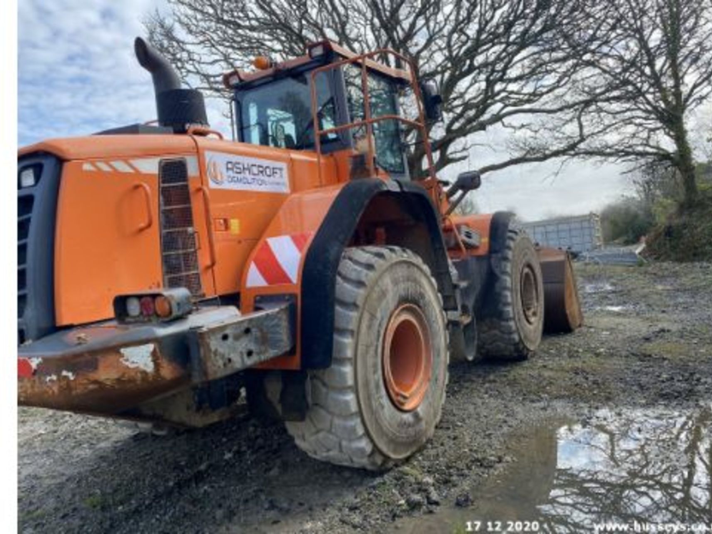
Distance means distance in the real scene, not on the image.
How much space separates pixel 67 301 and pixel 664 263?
588 inches

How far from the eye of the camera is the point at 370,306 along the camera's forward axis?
127 inches

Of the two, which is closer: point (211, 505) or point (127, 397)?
point (127, 397)

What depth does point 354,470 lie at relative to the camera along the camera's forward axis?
3404 mm

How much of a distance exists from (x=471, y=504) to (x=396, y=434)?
0.60 metres

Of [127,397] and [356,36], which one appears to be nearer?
[127,397]

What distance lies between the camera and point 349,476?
335 cm

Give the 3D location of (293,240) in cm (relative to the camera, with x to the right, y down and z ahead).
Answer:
(-35, -15, 326)

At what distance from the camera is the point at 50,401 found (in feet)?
7.87

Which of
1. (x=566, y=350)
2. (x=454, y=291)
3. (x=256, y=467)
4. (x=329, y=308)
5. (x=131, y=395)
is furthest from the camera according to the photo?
(x=566, y=350)

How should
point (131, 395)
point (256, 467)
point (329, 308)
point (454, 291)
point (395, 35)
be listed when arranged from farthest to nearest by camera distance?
point (395, 35) > point (454, 291) > point (256, 467) > point (329, 308) > point (131, 395)

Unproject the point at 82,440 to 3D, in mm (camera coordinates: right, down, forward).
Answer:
(-2244, 1428, 4828)

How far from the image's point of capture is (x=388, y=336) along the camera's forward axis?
11.1 feet

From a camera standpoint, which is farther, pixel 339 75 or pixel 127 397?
pixel 339 75

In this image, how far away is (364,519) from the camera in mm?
2873

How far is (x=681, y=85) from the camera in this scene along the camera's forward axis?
46.8 ft

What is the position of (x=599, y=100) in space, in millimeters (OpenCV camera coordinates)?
(5805, -3971, 13620)

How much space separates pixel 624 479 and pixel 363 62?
2.95m

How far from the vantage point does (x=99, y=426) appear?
514 centimetres

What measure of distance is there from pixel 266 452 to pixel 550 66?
12.1 meters

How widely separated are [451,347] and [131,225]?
298 cm

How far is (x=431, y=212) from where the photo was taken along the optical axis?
4.23m

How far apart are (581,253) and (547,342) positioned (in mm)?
13944
